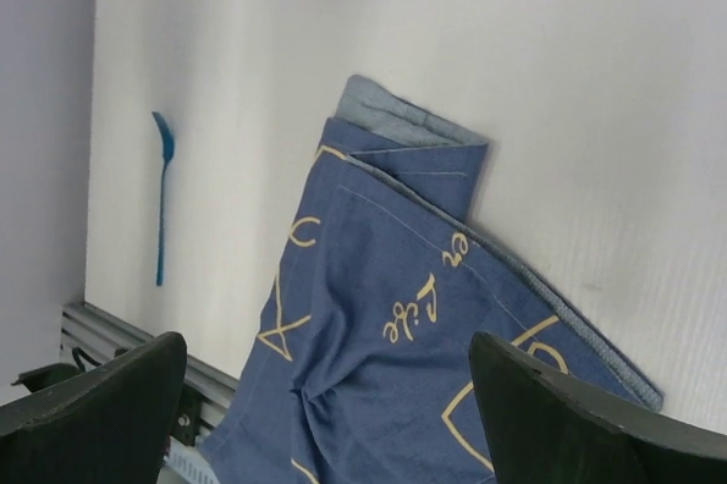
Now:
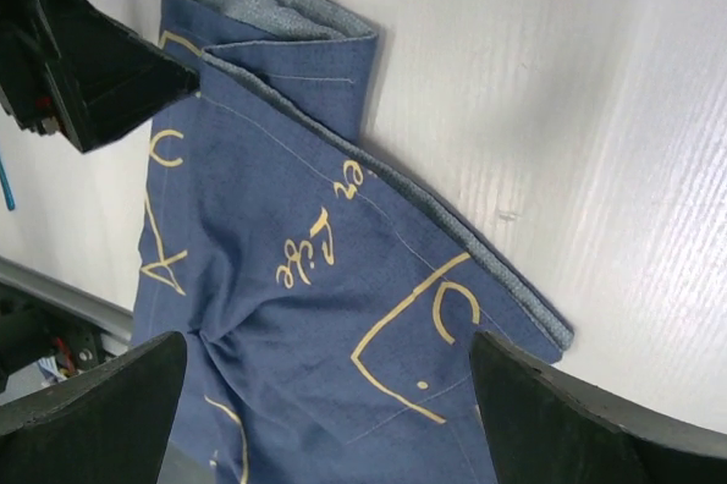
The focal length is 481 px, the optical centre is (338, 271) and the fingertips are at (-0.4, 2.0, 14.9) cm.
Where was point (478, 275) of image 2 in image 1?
[567, 337]
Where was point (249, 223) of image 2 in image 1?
[364, 291]
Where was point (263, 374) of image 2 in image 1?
[354, 431]
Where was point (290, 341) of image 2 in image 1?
[385, 397]
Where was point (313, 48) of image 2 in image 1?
[437, 151]
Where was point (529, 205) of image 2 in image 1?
[612, 276]
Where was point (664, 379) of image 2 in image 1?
out of view
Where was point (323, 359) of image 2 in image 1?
[414, 417]
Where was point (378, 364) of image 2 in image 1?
[468, 424]
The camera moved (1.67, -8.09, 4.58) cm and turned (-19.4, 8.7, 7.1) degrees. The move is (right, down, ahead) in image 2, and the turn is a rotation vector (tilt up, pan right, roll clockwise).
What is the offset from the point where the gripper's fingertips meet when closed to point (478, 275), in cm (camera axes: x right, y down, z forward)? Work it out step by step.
In image 1: (567, 337)
Lens distortion: small
With the camera's turn undone = (567, 337) rotated by (19.4, -8.7, -7.1) degrees = (482, 150)
Shift in y = 150 - 275 = -125 px
Pixels from centre = 150 - 271 = -121 px
Depth = (focal length * move down - pixels from centre * move ahead) / shift = (481 * (-8.09) - (-121) * 4.58) / (-125) = (-3891.29 - (-554.18)) / (-125) = -3337.11 / (-125) = 26.7 cm
Right of the camera = (x - centre x) * depth / focal length = (478 - 338) * 26.7 / 481 = 7.8 cm
Down from the camera = (y - centre y) * depth / focal length = (275 - 271) * 26.7 / 481 = 0.2 cm
From the fingertips = (right, down, depth) - fingertips = (7.8, 0.2, 26.7) - (-0.4, 2.0, 14.9) = (8.2, -1.8, 11.8) cm
Would closing now pinch that exact spot? no
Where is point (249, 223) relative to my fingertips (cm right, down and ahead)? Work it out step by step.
In image 1: (364, 291)
Lens distortion: small
With the camera's turn undone = (364, 291) rotated by (19.4, -8.7, -7.1) degrees = (282, 125)
Shift in y = 125 - 223 = -98 px
Pixels from centre = 125 - 271 = -146 px
Depth = (focal length * move down - pixels from centre * move ahead) / shift = (481 * (-8.09) - (-146) * 4.58) / (-98) = (-3891.29 - (-668.68)) / (-98) = -3222.61 / (-98) = 32.9 cm
Right of the camera = (x - centre x) * depth / focal length = (249 - 338) * 32.9 / 481 = -6.1 cm
Down from the camera = (y - centre y) * depth / focal length = (223 - 271) * 32.9 / 481 = -3.3 cm
From the fingertips = (right, down, depth) - fingertips = (-6.1, -3.3, 32.9) - (-0.4, 2.0, 14.9) = (-5.7, -5.3, 18.0) cm
Would closing now pinch that exact spot? no
